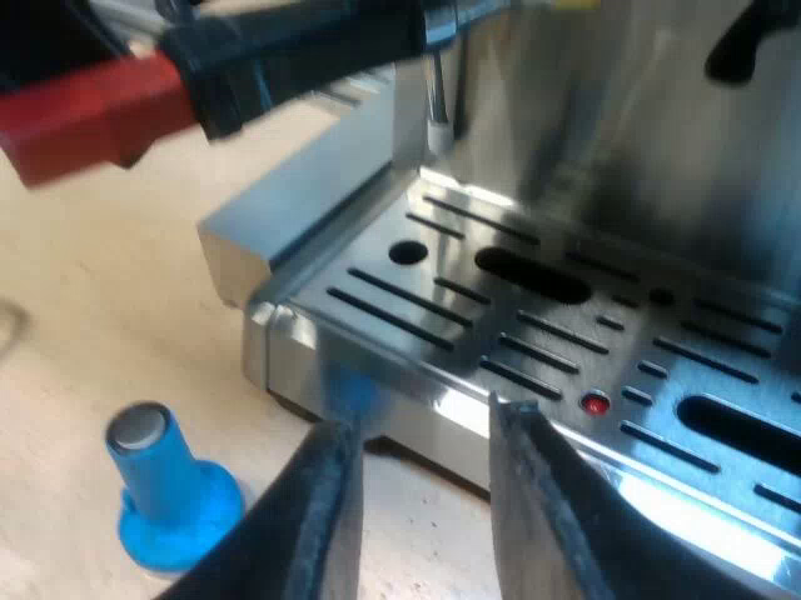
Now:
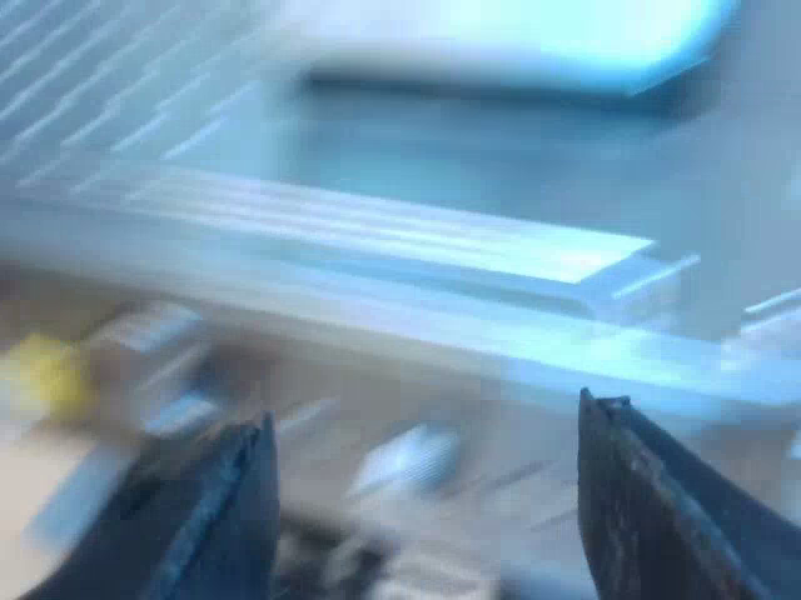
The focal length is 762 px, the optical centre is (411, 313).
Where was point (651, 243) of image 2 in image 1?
out of view
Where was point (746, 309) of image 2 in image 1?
out of view
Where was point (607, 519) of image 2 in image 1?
on the gripper
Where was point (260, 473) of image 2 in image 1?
on the gripper
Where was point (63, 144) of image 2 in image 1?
out of view
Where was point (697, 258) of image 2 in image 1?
out of view
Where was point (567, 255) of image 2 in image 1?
out of view
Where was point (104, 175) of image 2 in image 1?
out of view
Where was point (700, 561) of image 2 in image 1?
on the gripper
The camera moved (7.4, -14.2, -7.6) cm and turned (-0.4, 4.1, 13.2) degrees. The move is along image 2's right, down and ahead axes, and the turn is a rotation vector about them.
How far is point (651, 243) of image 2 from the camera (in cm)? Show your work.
In image 1: out of view, so can't triangulate
Depth ~ 56.1 cm
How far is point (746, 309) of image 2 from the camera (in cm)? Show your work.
In image 1: out of view, so can't triangulate
Depth ~ 51.3 cm
